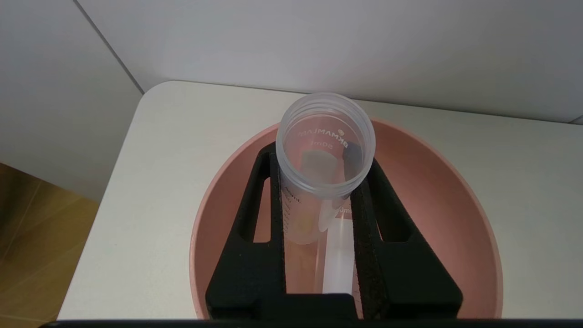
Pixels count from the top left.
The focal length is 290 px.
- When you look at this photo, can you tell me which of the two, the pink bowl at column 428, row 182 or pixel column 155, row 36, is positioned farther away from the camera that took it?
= pixel column 155, row 36
